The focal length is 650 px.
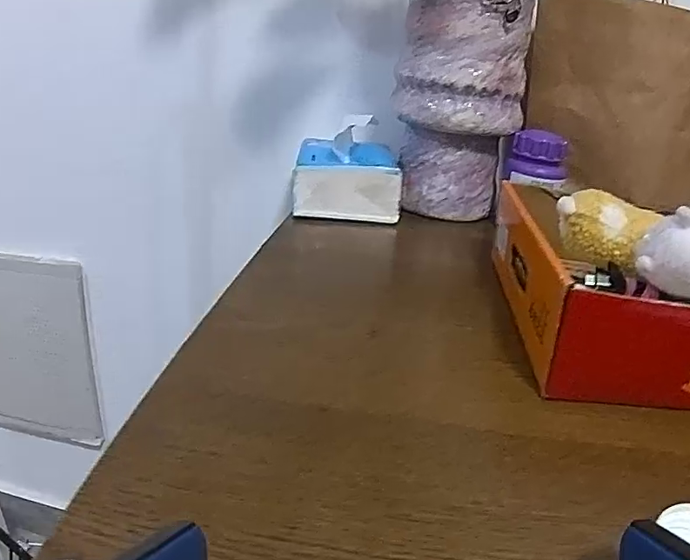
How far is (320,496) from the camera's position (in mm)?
276

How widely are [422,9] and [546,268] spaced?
0.338m

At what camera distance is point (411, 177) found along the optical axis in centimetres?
66.2

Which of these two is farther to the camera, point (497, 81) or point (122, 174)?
point (122, 174)

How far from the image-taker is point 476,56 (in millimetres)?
579

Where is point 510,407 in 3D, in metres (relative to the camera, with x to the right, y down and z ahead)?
(0.092, 0.071, 0.350)

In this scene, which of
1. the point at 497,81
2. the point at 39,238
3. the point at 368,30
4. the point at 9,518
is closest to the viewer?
the point at 497,81

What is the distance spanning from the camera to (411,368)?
1.259 feet

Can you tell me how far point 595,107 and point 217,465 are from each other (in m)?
0.534

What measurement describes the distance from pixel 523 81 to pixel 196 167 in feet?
1.367

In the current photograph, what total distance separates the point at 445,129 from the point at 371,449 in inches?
15.26

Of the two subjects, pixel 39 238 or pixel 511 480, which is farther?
pixel 39 238

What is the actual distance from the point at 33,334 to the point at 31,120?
0.336 m

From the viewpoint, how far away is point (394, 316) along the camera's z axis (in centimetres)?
44.4

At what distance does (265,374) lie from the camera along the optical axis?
1.209ft

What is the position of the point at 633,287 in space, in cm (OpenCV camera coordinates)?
(19.8, 0.1, 41.7)

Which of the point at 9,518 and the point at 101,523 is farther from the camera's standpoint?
the point at 9,518

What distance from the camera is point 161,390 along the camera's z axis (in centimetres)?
34.6

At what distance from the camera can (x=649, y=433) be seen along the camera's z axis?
1.083ft

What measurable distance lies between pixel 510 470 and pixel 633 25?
50.6cm

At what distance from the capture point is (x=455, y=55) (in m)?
0.582

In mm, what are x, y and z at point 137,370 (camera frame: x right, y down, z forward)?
(-316, 130, 947)

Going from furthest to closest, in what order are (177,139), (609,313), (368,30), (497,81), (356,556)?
(177,139) > (368,30) > (497,81) > (609,313) > (356,556)
